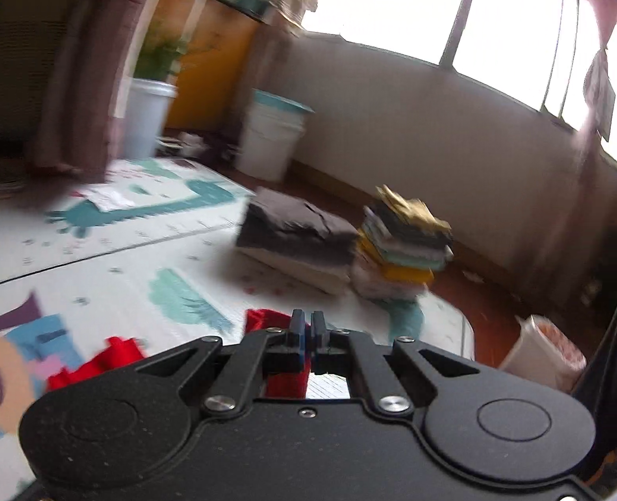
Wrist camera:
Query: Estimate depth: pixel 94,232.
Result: ~55.8 centimetres
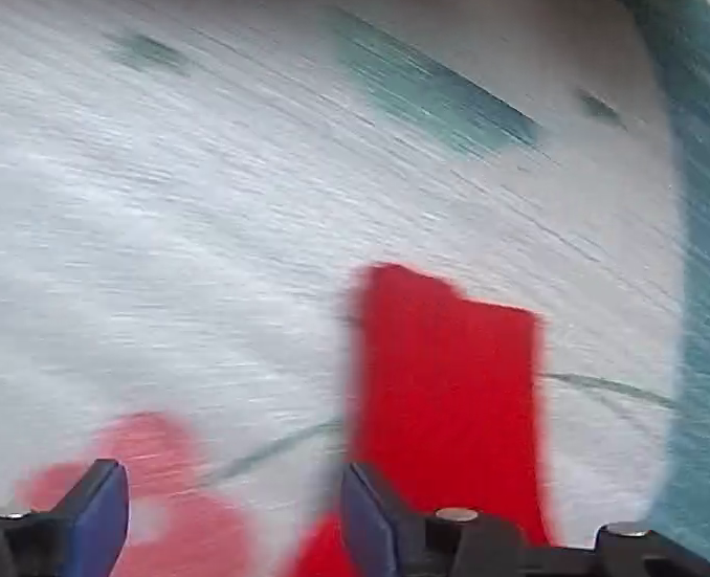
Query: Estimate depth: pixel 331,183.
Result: ~23.3 centimetres
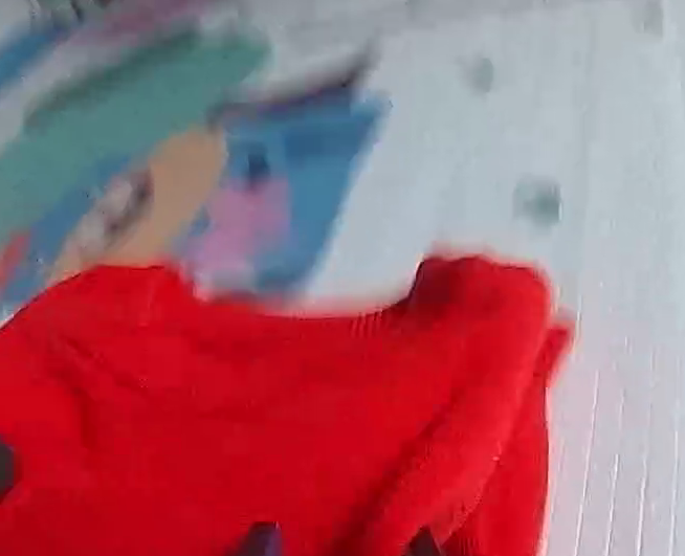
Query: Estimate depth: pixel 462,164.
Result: ~36.0 centimetres
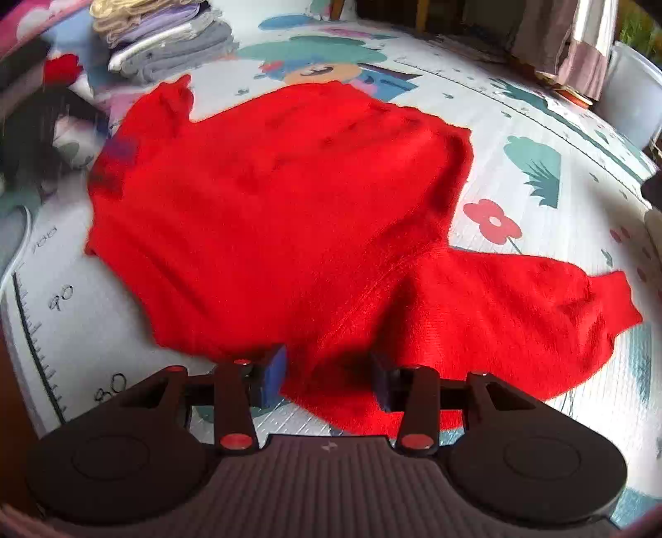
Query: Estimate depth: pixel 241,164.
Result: ~25.9 centimetres
